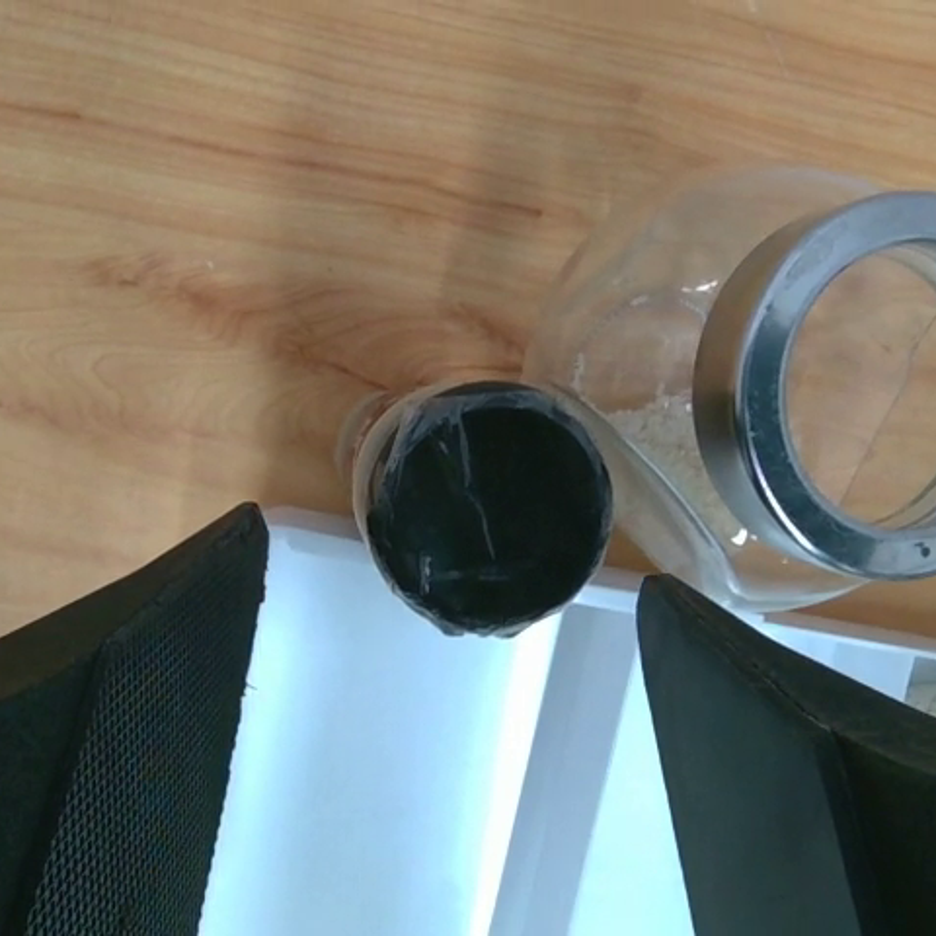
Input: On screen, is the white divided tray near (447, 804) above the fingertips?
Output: No.
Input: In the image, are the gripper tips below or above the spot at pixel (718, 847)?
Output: Above.
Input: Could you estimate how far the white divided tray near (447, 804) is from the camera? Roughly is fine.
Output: 246 mm.
